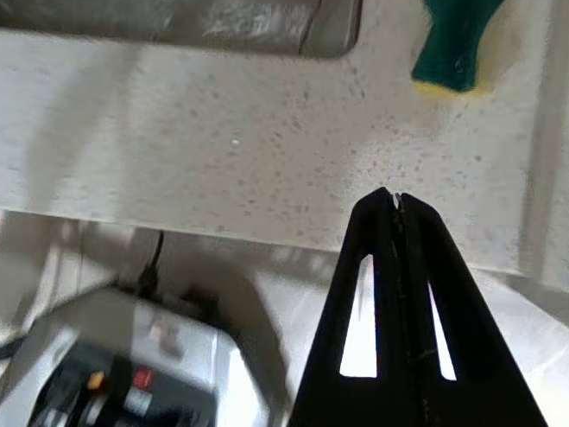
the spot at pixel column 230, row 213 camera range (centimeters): 31
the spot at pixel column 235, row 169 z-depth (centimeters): 31
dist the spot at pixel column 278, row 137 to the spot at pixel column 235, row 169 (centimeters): 3
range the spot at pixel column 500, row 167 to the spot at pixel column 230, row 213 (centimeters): 15
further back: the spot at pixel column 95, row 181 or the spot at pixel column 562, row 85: spot at pixel column 95, row 181
